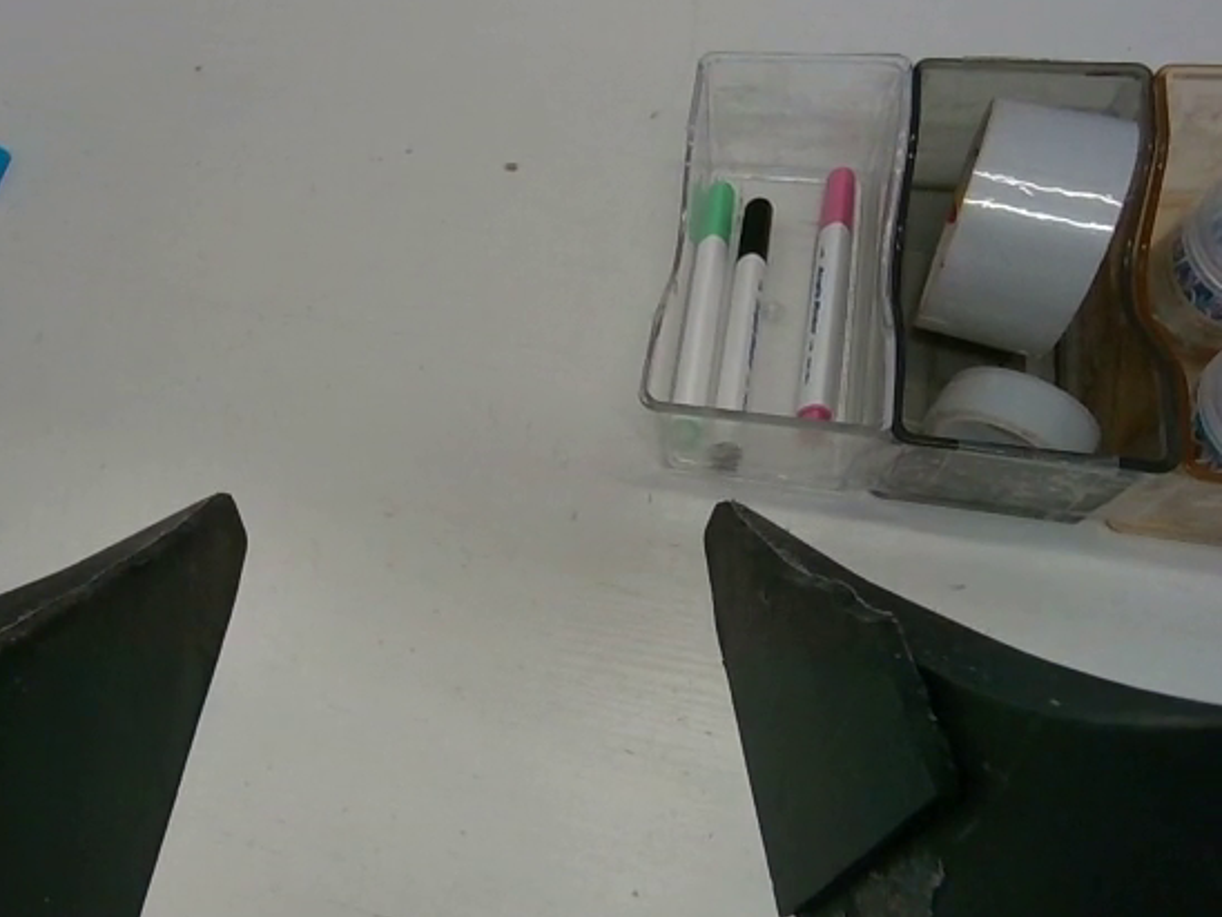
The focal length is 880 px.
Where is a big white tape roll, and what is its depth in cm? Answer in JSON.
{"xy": [1031, 228], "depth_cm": 27.6}
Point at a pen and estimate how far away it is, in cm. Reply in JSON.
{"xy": [739, 351], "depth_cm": 35.5}
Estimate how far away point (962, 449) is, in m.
0.268
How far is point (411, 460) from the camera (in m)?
0.372
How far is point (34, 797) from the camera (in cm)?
8.6
